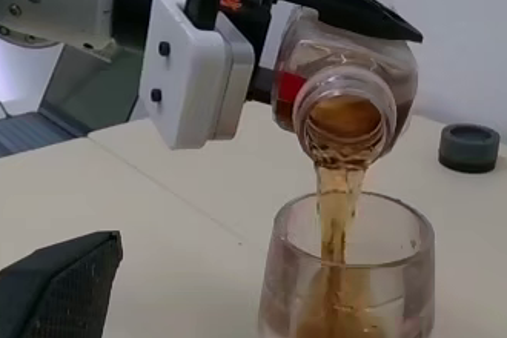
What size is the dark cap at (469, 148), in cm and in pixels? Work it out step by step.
Real size ≈ 5.9 cm
Edge pixels: (440, 144), (498, 152)
Apparent size = √((498 - 440)² + (152 - 144)²) = 59 px
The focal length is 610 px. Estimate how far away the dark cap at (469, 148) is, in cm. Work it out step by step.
Distance = focal length × real size / apparent size = 610 × 5.9 / 59 = 61.0 cm
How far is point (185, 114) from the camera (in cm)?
21.7
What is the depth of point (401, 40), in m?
0.248
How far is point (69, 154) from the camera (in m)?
0.686
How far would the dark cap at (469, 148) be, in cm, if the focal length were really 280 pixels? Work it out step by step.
Distance = focal length × real size / apparent size = 280 × 5.9 / 59 = 28.0 cm
